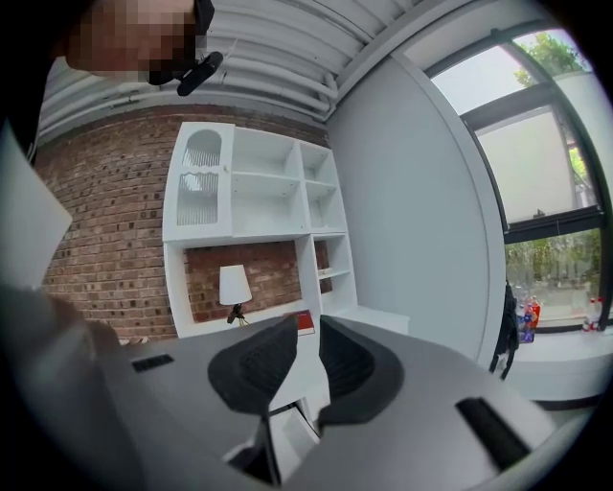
Q1. Depth of pixel x=351, y=230 from the viewer? [centimetres] Number only.
A1. 128.2

Q2. Please report the distance between the lens and pixel x=335, y=193. [centimetres] Number only.
A2. 100.1

Q3. Where along the depth axis is pixel x=379, y=245, counting from the camera? [centimetres] Number only.
A3. 105.5

Q4. What's the depth to pixel x=357, y=225? [centimetres] Number only.
A4. 122.3

Q5. Between pixel x=179, y=185 and pixel x=369, y=146, which is nearer the lens?
A5. pixel x=179, y=185

Q6. quick q: pixel x=382, y=165 under 50 centimetres from the cam? Reply YES or NO.
A6. NO

Q7. Let me check the distance from pixel x=357, y=225 to pixel x=382, y=165. [centimetres] Number only.
A7. 53.4

